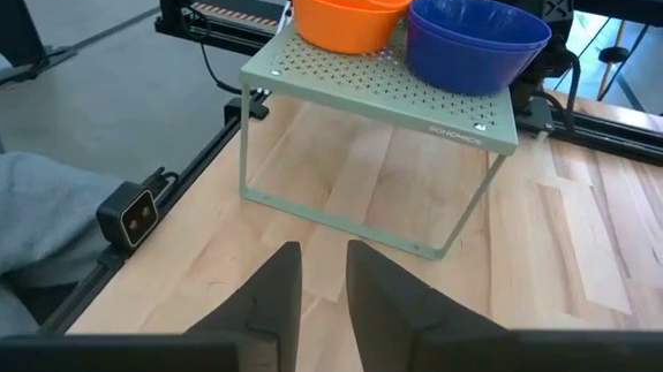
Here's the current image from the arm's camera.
teleop check: sideways distance from claw to the tray located at (384,71), in cm?
Answer: right: 7.6 cm
To point my fingers straight at the tray located at (384,71), up or down in my image?
Answer: up
Does the TCP fall short of the tray located at (384,71) after 13 cm along its heading? Return a boolean.
Answer: true
